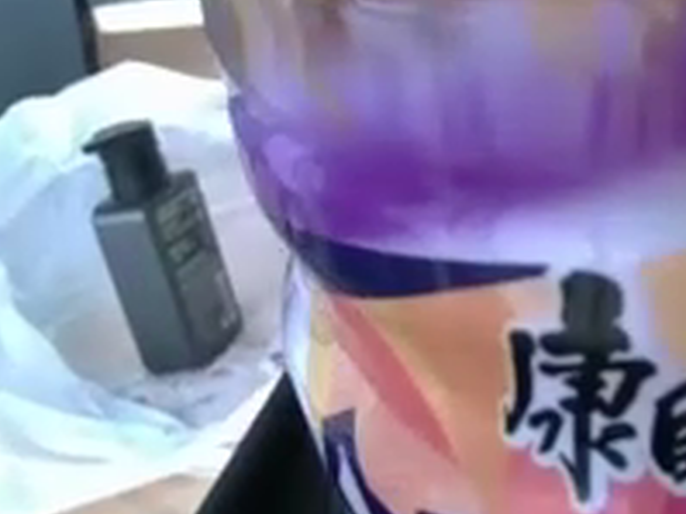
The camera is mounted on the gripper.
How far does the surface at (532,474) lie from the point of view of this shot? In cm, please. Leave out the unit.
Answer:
7
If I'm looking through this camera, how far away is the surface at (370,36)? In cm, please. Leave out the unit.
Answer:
6
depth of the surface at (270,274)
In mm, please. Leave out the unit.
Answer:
716
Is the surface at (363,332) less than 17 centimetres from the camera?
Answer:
yes
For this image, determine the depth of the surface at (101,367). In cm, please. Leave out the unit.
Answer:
68
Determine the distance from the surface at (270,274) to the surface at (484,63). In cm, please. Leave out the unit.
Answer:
66
